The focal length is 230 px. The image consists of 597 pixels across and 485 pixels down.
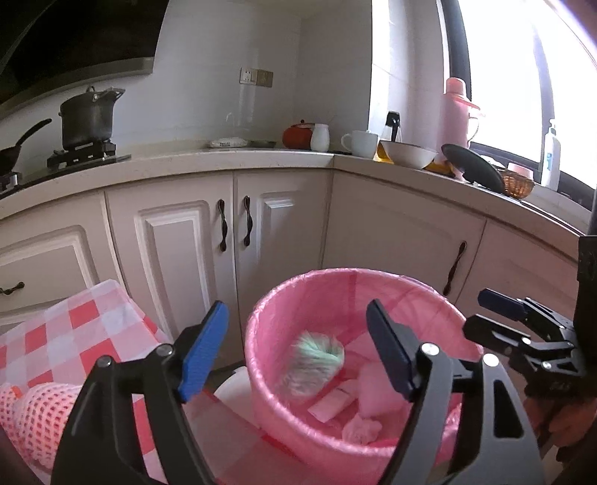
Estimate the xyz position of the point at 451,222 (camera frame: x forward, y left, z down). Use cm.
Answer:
(39.5, -31.5, -4.7)

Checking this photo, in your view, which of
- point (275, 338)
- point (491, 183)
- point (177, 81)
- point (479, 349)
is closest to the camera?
point (479, 349)

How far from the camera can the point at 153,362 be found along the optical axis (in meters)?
0.064

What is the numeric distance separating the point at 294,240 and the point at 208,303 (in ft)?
1.008

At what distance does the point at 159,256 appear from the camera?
0.457 metres

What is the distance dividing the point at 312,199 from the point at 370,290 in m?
0.412

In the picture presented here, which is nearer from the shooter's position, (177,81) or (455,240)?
(455,240)

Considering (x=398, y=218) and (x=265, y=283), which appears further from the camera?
(x=265, y=283)

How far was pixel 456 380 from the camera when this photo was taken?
0.060m

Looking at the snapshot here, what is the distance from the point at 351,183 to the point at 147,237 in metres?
0.529

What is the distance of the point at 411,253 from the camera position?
49.4 cm

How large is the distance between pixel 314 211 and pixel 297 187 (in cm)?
10.0

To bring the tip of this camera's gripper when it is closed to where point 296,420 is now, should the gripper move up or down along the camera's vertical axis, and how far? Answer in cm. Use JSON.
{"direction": "down", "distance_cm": 7.3}

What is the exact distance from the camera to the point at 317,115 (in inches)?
37.31

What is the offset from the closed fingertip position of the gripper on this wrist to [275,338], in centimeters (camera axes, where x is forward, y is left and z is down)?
(11.5, 2.5, 7.1)

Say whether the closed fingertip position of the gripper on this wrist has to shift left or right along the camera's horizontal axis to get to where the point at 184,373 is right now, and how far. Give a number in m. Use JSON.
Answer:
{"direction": "left", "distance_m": 0.041}

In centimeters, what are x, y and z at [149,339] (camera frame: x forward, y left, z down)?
(23.1, 19.0, 11.9)

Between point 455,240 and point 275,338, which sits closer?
point 275,338

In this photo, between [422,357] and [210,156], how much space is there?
475mm

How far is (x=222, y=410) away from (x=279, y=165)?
50.4cm

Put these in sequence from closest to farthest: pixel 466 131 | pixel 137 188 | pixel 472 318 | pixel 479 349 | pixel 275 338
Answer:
pixel 472 318, pixel 479 349, pixel 275 338, pixel 137 188, pixel 466 131

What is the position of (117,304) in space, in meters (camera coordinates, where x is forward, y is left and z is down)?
(0.272, 0.285, 0.093)

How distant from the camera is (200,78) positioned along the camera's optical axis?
75.5 centimetres

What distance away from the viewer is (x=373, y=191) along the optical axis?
21.56 inches

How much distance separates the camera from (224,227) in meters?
0.526

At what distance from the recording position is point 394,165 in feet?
1.535

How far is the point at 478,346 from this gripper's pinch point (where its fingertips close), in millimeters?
196
